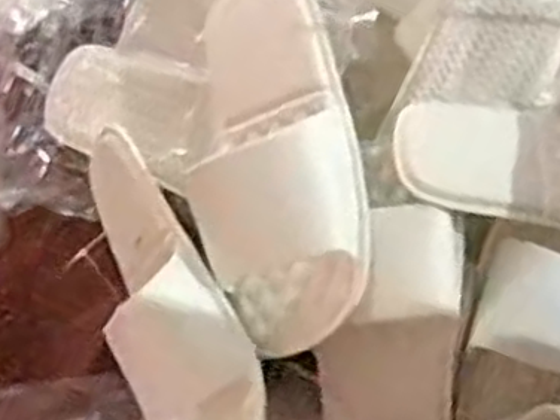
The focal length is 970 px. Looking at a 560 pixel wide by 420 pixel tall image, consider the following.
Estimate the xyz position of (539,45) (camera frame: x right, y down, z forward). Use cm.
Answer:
(17.0, -10.8, 63.6)

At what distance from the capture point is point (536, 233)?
2.018 feet

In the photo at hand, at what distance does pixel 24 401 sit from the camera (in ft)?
2.074

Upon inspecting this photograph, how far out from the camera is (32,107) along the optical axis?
0.742 m

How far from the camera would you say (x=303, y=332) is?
0.599 meters

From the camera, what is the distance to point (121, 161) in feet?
2.146

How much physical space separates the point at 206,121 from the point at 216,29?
66mm

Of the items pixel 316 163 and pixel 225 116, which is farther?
pixel 225 116

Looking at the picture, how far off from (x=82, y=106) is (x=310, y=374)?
267mm

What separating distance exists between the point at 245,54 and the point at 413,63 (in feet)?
0.377

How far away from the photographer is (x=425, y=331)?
0.593 metres

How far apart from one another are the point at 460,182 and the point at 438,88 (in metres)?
0.074

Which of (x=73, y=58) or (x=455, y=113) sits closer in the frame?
(x=455, y=113)

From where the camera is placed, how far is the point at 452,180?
1.964ft

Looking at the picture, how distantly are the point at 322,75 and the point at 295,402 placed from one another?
210 millimetres

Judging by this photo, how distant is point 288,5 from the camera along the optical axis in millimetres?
648

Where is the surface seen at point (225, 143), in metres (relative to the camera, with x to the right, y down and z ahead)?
(-0.036, -0.044, 0.643)

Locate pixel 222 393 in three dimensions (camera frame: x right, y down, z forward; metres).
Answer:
(-0.034, 0.109, 0.576)

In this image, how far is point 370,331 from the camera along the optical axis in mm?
606

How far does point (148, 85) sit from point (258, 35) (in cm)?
10.1

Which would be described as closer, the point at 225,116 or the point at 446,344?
the point at 446,344
